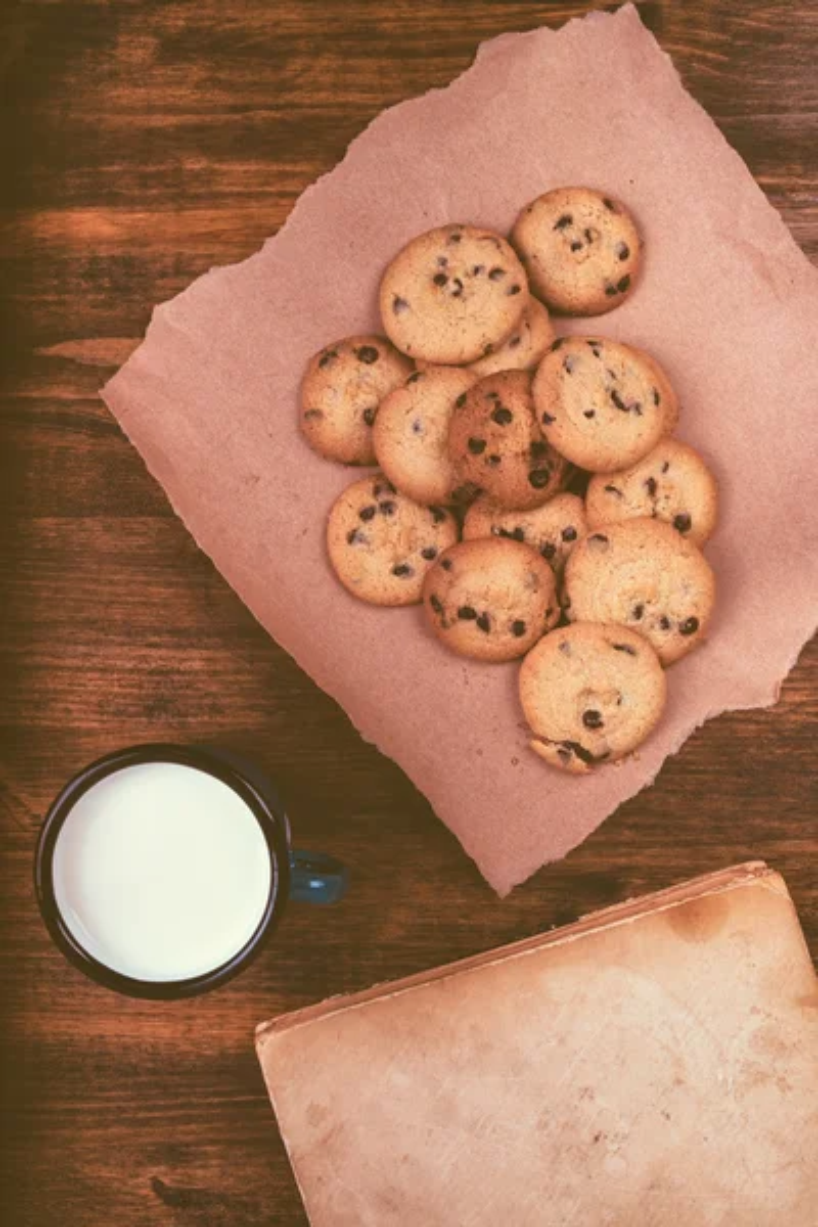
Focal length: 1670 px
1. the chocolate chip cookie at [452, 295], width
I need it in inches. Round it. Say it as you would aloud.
two inches
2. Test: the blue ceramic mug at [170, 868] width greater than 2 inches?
yes
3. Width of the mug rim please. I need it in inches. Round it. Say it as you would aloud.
three inches
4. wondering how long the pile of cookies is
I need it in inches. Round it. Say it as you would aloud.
eight inches
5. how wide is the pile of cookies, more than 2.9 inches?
yes
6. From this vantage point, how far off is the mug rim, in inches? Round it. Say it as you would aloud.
twenty-one inches
